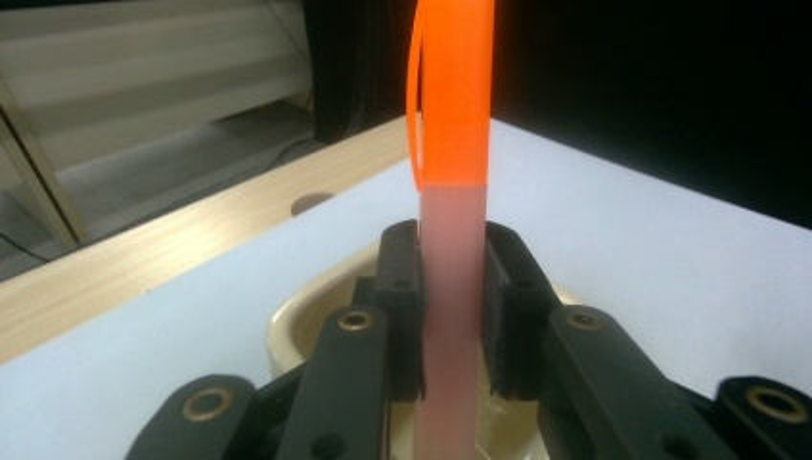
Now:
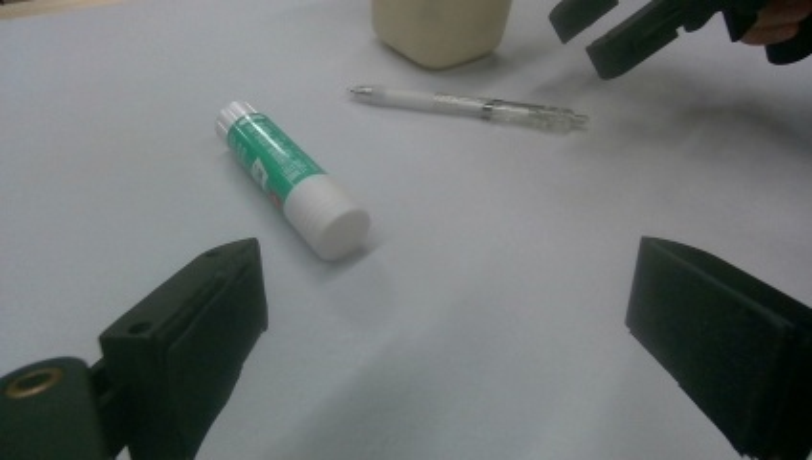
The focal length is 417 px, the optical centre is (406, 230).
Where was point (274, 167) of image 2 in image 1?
out of view
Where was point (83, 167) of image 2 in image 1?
out of view
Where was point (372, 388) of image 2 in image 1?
out of view
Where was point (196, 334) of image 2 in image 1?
on the gripper
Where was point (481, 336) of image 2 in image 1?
out of view
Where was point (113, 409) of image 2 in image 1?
on the gripper
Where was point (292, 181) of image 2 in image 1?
out of view
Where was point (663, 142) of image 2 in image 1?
out of view
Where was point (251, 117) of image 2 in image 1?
out of view
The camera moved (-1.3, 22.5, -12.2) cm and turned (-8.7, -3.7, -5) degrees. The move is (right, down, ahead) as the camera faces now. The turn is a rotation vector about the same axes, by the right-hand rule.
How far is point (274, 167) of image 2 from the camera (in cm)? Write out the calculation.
Same point in image 1: out of view, so can't triangulate
Depth ≈ 17.6 cm
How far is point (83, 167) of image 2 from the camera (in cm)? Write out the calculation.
Same point in image 1: out of view, so can't triangulate
Depth ≈ 20.1 cm
